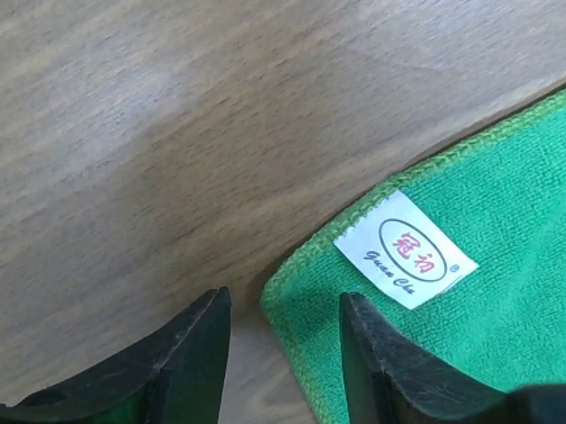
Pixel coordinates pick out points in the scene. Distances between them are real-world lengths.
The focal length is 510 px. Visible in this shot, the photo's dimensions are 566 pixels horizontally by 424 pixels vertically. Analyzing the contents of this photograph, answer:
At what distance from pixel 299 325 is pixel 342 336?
25 mm

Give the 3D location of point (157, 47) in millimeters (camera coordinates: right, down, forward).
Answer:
(-32, -42, 135)

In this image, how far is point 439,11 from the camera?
0.139m

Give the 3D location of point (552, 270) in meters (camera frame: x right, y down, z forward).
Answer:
(0.087, 0.019, 0.161)

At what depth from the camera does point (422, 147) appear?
0.488ft

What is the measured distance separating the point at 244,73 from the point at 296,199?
37 mm

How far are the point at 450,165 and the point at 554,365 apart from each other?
0.084 metres

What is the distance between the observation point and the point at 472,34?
0.465 ft

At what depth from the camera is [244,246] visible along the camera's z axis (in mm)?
151

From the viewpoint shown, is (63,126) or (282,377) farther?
(282,377)

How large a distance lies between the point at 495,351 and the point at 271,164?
0.098 metres

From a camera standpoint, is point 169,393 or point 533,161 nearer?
point 169,393

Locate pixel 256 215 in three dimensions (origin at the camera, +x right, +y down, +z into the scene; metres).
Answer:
(-0.008, 0.001, 0.149)

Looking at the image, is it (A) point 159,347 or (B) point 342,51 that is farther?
(B) point 342,51

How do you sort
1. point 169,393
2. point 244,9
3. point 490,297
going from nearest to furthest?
1. point 169,393
2. point 244,9
3. point 490,297

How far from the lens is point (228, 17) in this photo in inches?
5.32

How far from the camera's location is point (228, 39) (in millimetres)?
136

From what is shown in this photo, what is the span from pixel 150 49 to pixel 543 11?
10.7cm

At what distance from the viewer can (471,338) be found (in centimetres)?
16.4

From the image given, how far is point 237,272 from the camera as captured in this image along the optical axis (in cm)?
15.3

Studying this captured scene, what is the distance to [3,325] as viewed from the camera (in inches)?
5.90

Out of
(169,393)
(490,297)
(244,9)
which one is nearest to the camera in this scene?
(169,393)

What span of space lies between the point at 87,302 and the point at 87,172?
3.9cm
